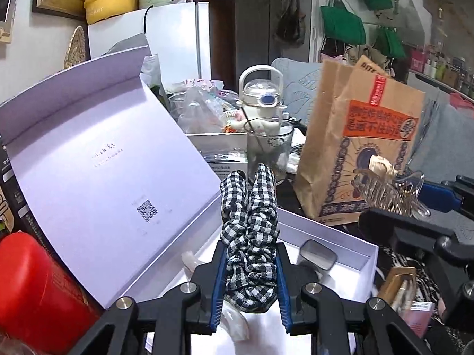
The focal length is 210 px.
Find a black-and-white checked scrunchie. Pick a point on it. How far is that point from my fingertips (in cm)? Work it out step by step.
Where the fingertips would meet: at (248, 248), depth ≈ 13.1 cm
Black-and-white checked scrunchie: at (248, 235), depth ≈ 11.2 cm
Ahead = object depth − fingertip depth = 11.2 − 13.1 = -1.9 cm
Right of the fingertips ≈ 0.0 cm
Down from the fingertips ≈ -1.2 cm
Straight-line distance = √(ahead² + right² + down²) = √((-1.9)² + 0.0² + (-1.2)²) = 2.2 cm
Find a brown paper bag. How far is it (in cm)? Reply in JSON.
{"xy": [363, 115], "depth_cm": 20.7}
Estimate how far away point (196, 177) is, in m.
0.273
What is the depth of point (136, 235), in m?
0.202
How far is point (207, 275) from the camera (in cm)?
8.8
